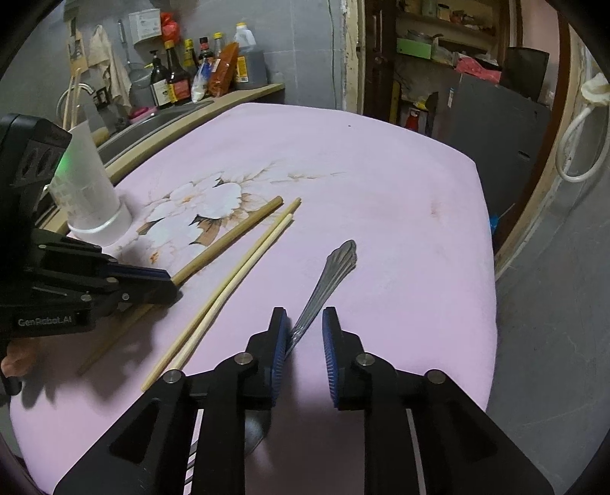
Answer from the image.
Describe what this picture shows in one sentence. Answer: Black grippers reach over a pale pink table with a floral print, where wooden chopsticks and a metal utensil lie, with a sink and bottles in the background.
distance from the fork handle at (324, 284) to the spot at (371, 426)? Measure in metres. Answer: 0.099
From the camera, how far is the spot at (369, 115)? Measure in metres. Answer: 0.743
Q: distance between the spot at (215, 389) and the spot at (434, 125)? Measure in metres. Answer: 1.532
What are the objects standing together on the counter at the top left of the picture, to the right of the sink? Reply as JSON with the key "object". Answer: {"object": "bottles"}
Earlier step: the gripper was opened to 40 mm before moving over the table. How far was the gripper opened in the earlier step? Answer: The gripper was opened to 40 mm.
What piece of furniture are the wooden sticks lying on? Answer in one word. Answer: Table
